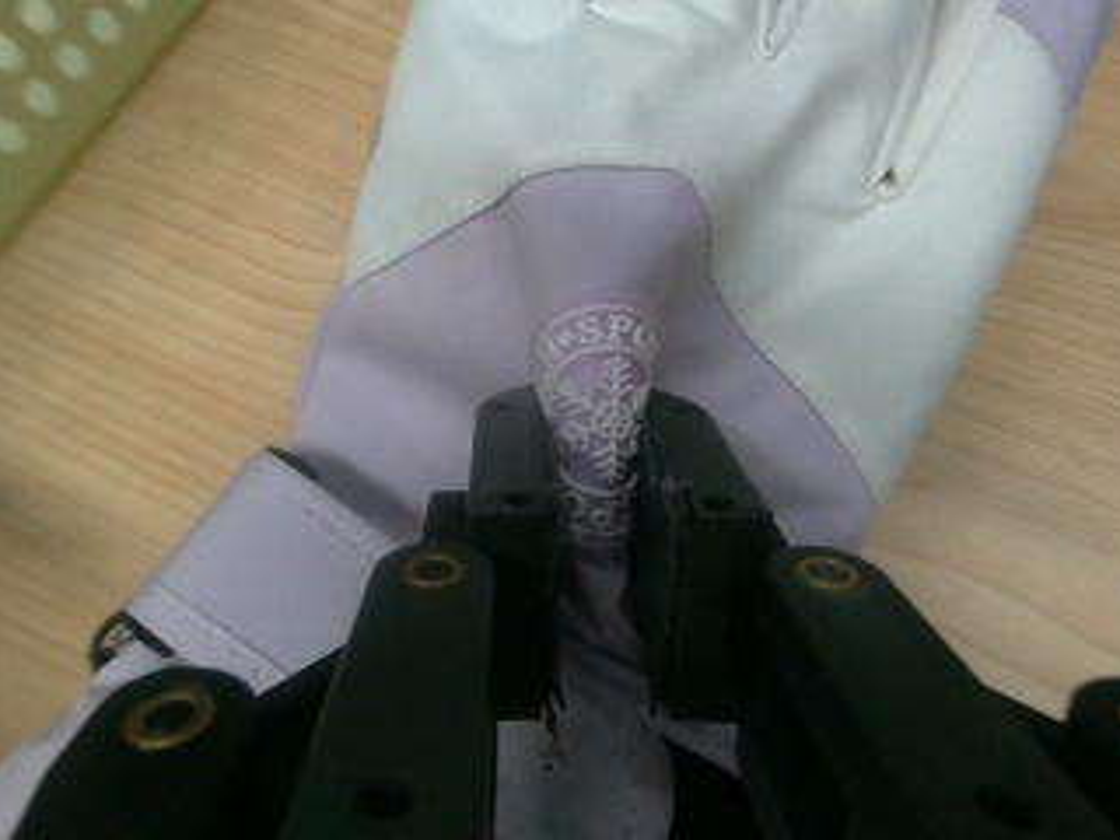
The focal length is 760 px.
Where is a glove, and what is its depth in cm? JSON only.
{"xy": [698, 190], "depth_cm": 9.1}
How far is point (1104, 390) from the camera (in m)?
0.170
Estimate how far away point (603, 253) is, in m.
0.090
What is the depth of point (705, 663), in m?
0.077
